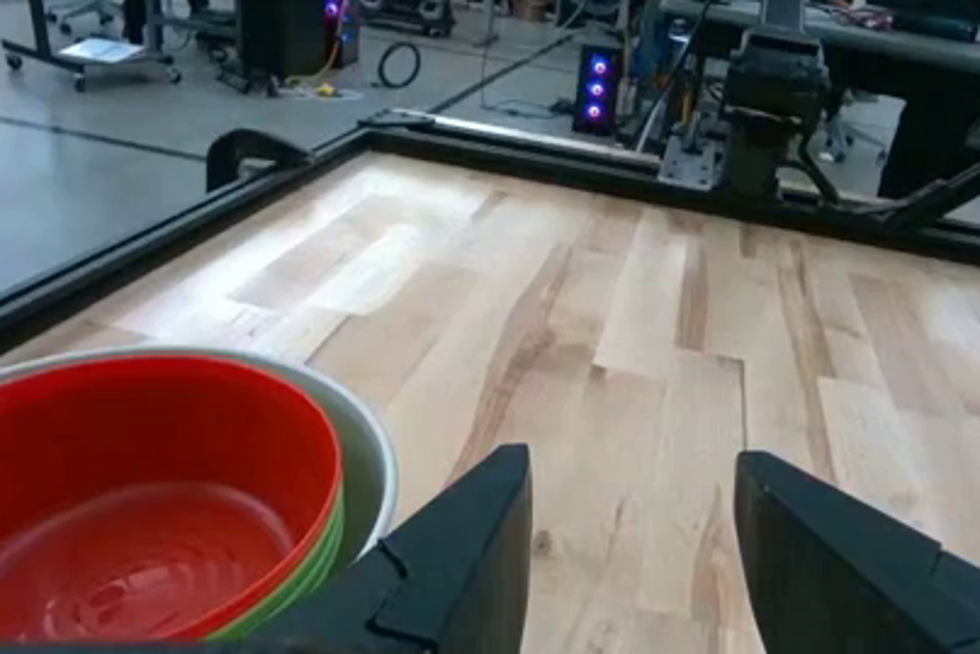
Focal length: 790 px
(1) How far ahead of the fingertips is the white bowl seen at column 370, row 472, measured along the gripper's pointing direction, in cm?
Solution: Something like 10.9cm.
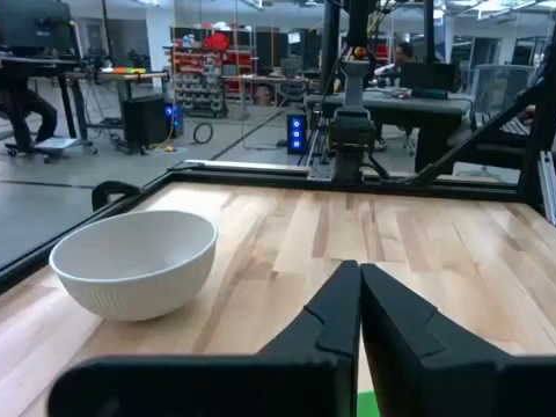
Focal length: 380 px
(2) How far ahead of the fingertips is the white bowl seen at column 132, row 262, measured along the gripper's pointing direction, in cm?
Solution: Something like 27.4cm.
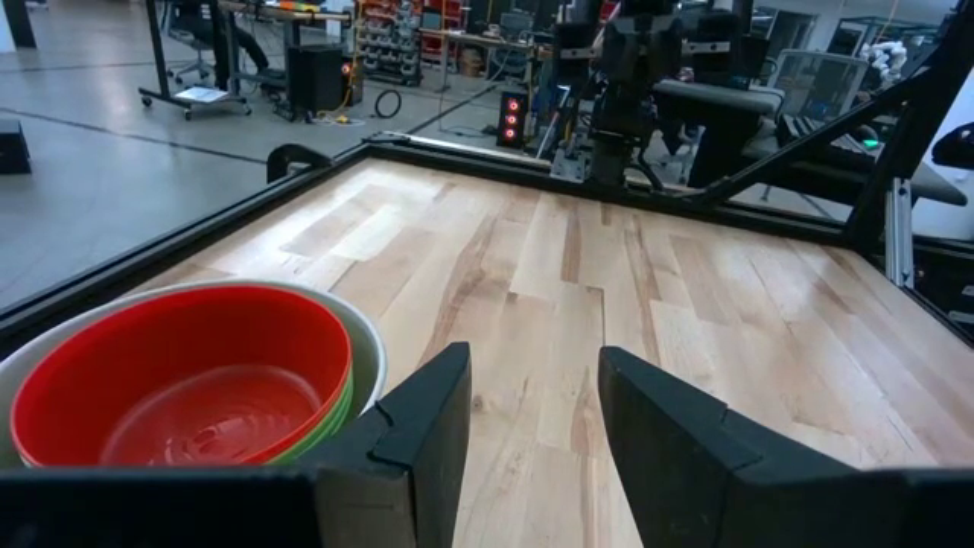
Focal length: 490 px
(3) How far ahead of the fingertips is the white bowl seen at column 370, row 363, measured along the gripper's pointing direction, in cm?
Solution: Something like 10.6cm.
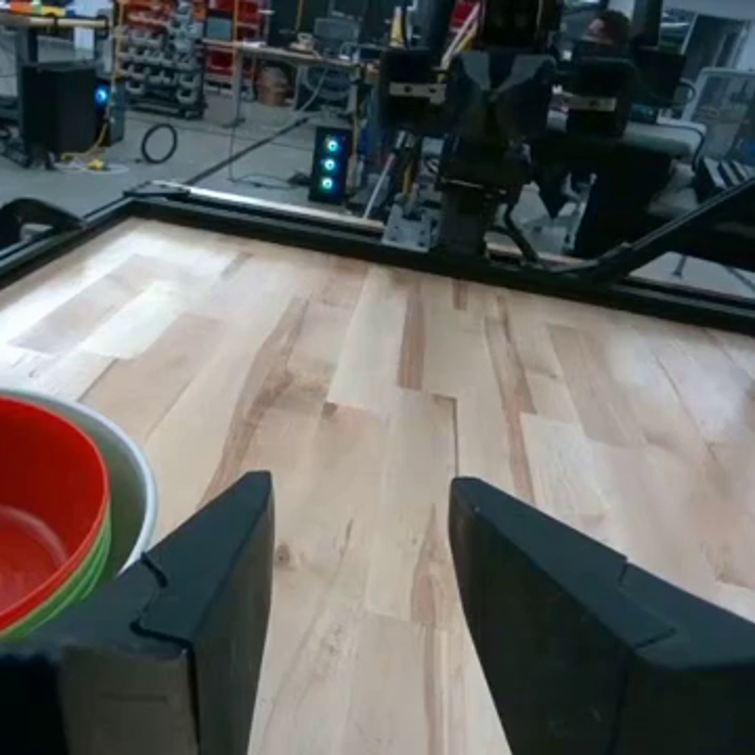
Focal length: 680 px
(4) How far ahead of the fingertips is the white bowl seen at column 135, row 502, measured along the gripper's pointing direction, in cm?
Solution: Something like 10.5cm.
